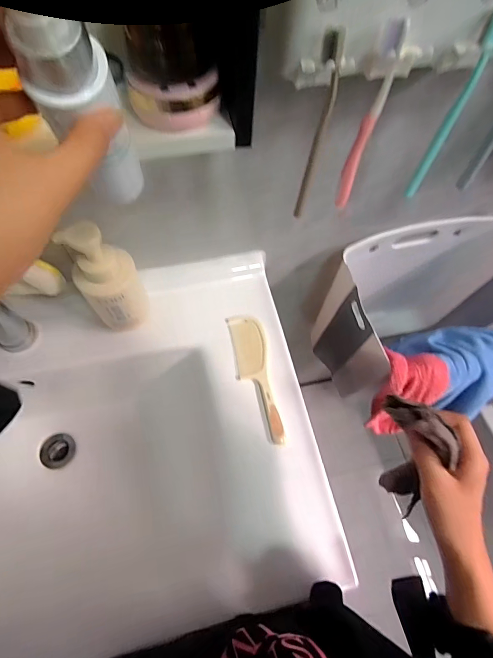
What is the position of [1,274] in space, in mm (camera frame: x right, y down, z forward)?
(-108, -24, 162)

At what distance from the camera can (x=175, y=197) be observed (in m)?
0.479

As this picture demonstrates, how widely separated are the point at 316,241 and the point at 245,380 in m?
0.270

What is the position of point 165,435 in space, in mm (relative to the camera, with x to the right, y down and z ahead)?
(-130, 171, 592)

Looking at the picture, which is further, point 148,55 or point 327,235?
point 327,235

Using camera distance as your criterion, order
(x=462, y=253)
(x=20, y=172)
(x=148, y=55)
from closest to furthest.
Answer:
1. (x=20, y=172)
2. (x=148, y=55)
3. (x=462, y=253)

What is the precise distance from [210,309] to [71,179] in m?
0.450

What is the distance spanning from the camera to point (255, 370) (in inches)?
21.64

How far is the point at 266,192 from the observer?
0.548 m

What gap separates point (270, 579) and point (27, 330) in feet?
1.561

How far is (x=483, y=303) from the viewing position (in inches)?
29.73

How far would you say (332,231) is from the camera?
2.031 ft

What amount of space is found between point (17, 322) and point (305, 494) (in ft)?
1.542

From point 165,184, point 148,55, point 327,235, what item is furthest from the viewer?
point 327,235

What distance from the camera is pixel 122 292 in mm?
477

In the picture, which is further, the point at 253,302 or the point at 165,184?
the point at 253,302

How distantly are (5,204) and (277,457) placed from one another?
17.20 inches

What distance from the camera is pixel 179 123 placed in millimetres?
286

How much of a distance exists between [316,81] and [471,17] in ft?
0.417

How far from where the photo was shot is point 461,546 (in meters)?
0.305

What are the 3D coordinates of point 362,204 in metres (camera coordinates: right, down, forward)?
(0.179, -0.193, 0.574)

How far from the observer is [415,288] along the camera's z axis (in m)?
0.836

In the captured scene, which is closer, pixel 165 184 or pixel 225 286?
pixel 165 184
